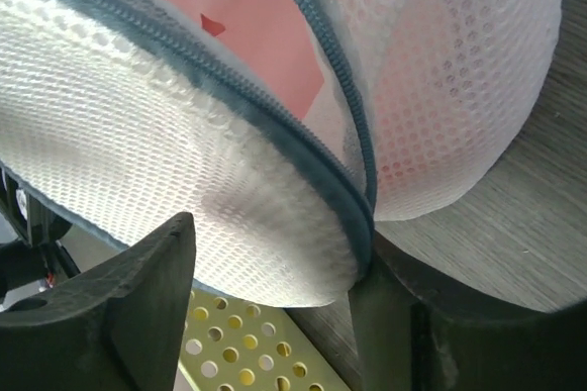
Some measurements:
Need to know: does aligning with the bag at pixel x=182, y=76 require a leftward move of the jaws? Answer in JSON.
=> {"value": true}
